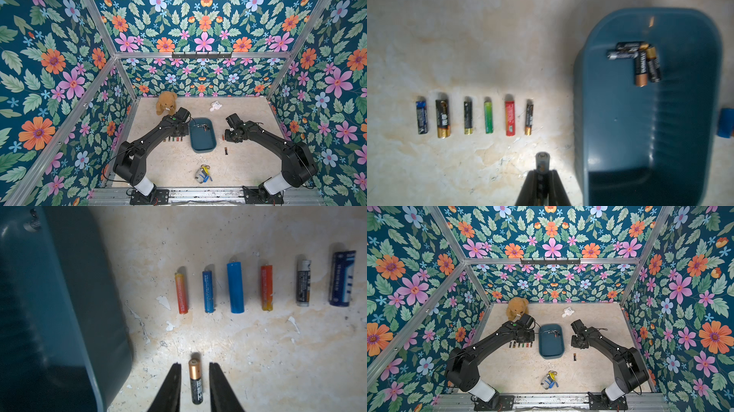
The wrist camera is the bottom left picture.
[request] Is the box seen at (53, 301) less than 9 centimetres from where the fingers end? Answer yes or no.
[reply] No
